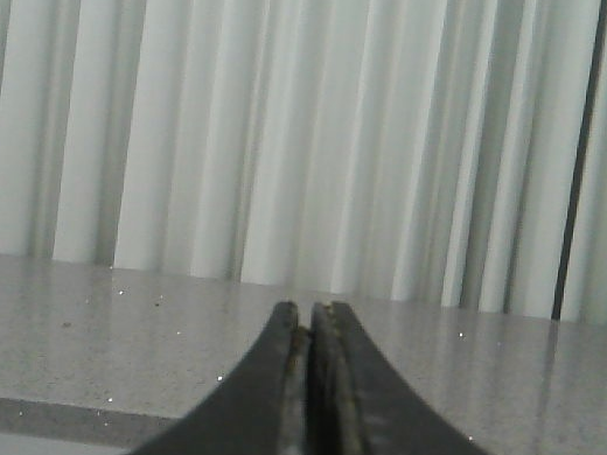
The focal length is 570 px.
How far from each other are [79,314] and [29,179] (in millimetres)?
495

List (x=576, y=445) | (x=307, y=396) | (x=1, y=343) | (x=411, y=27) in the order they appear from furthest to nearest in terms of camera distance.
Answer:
(x=411, y=27) → (x=1, y=343) → (x=576, y=445) → (x=307, y=396)

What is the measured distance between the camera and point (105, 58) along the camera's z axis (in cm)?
122.4

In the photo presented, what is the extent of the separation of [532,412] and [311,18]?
850 mm

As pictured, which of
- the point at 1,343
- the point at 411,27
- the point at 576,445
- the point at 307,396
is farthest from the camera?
the point at 411,27

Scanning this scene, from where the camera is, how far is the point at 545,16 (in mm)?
1170

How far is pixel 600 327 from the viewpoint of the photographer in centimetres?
118.0

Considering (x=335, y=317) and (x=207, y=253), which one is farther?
(x=207, y=253)

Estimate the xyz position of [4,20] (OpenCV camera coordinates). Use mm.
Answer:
(-642, -445, 1246)

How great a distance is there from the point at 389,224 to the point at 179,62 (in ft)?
1.860

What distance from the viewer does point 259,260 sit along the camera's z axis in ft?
4.080

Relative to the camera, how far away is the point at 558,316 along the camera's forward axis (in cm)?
122.7

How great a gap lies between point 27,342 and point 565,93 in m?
1.073

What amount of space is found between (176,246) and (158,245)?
0.143 feet

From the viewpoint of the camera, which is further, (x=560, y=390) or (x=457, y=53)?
(x=457, y=53)

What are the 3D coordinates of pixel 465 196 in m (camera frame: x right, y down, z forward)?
(0.341, -0.065, 1.197)

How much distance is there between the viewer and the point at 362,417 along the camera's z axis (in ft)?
0.248

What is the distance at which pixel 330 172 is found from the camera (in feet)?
4.024

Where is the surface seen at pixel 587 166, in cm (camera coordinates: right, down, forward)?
(59.2, -12.8, 118.3)

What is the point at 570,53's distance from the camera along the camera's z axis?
3.804 feet

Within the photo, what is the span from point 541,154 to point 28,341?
100.6cm

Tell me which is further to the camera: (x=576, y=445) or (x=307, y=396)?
(x=576, y=445)

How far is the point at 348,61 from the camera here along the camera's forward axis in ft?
3.917
